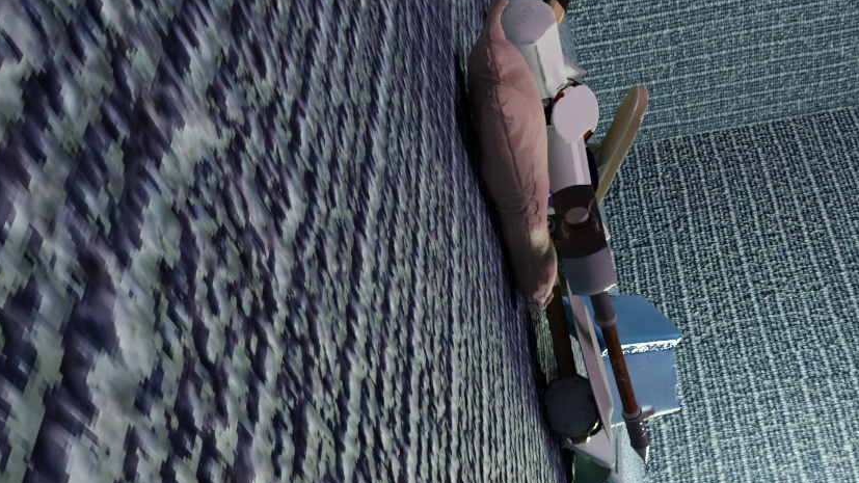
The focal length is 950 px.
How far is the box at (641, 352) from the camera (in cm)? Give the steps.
Edges: (619, 294), (619, 424)
Actual span parallel to the image plane ≈ 16.5 cm
Span in the image = 424 − 294 = 130 px
Distance from the camera = focal length × actual span ÷ span in the image = 950 × 16.5 ÷ 130 = 120.6 cm
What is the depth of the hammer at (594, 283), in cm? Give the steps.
Edges: (577, 184), (642, 457)
Actual span parallel to the image plane ≈ 28.6 cm
Span in the image = √((642 − 577)² + (457 − 184)²) = 281 px
Distance from the camera = focal length × actual span ÷ span in the image = 950 × 28.6 ÷ 281 = 96.7 cm
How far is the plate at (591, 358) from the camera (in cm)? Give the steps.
Edges: (572, 294), (611, 437)
Actual span parallel to the image plane ≈ 15.7 cm
Span in the image = √((611 − 572)² + (437 − 294)²) = 148 px
Distance from the camera = focal length × actual span ÷ span in the image = 950 × 15.7 ÷ 148 = 100.8 cm
